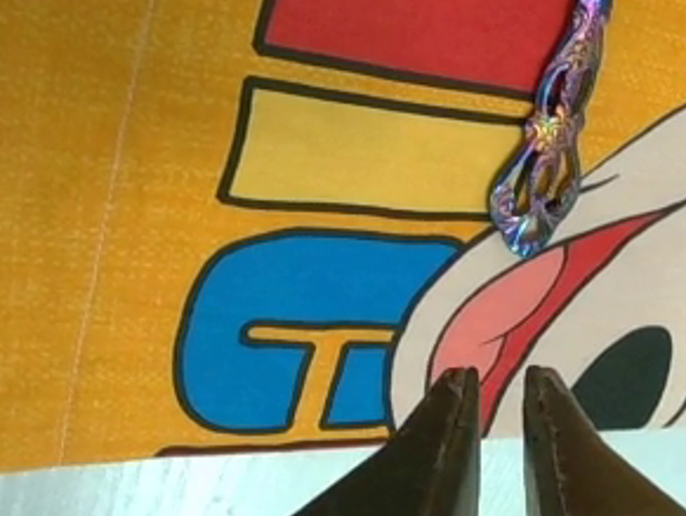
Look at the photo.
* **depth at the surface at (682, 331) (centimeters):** 27
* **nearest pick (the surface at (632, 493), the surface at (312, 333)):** surface at (632, 493)
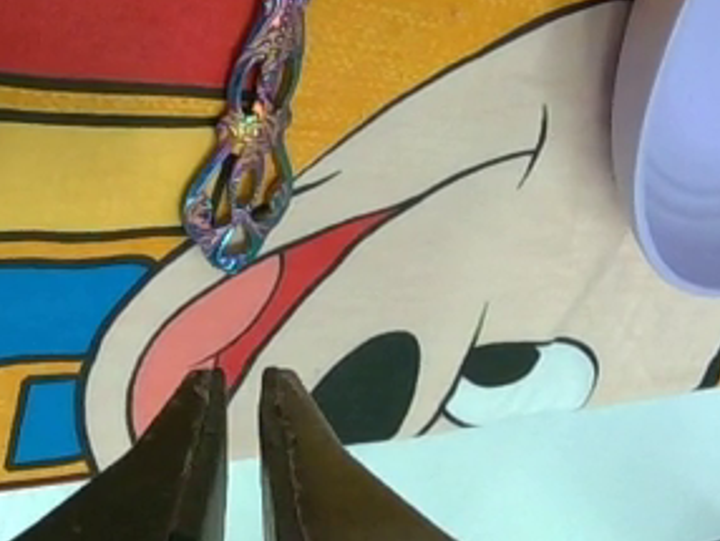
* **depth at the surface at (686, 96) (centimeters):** 26
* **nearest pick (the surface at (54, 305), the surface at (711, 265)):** surface at (54, 305)
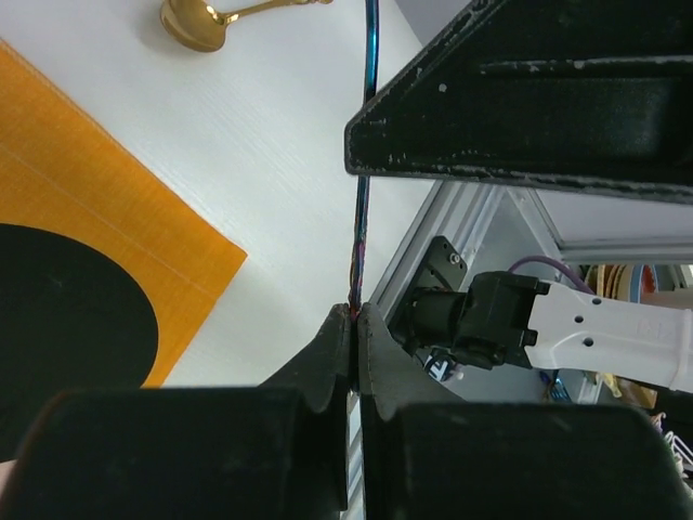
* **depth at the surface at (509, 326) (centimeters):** 36
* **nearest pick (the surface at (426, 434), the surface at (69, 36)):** surface at (426, 434)
